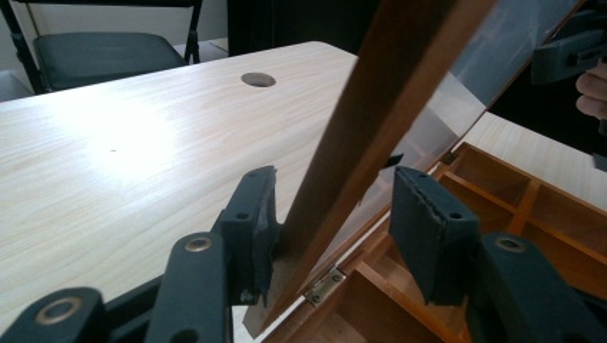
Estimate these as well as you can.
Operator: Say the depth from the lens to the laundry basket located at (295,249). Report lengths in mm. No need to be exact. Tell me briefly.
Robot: This photo doesn't show any laundry basket.
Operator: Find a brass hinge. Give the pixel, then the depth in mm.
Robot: (324,285), 158 millimetres
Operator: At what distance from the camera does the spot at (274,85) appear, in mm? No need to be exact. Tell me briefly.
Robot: Around 443 millimetres.
